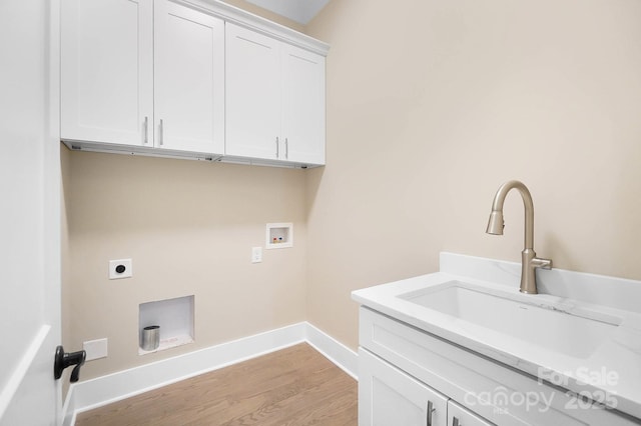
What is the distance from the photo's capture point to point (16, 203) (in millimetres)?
436

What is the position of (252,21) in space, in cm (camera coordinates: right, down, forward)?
(-45, -127, 187)

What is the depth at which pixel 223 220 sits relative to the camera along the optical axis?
2.09m

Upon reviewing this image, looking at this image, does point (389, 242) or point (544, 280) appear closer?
point (544, 280)

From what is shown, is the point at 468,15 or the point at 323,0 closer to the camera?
the point at 468,15

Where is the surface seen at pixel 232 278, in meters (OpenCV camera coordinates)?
(-0.66, 0.50, 2.14)

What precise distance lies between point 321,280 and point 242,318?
67 cm

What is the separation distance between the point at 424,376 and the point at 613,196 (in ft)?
2.78

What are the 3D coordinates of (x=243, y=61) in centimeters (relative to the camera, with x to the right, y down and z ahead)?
(-51, -101, 187)

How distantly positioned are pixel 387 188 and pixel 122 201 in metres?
1.63

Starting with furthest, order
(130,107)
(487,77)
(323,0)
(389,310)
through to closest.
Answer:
(323,0) → (130,107) → (487,77) → (389,310)

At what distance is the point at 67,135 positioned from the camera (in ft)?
4.43

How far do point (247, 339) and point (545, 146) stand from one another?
218 centimetres

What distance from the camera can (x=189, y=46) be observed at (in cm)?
168

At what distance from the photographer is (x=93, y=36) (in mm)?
1416

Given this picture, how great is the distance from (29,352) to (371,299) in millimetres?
831

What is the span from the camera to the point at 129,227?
1.76m

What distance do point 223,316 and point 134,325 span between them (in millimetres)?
557

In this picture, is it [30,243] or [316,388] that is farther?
[316,388]

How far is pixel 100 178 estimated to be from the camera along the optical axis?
5.46 feet

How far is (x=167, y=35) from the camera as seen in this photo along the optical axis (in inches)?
63.6

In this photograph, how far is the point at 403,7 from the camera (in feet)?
5.31

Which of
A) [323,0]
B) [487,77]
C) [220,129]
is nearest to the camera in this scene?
[487,77]
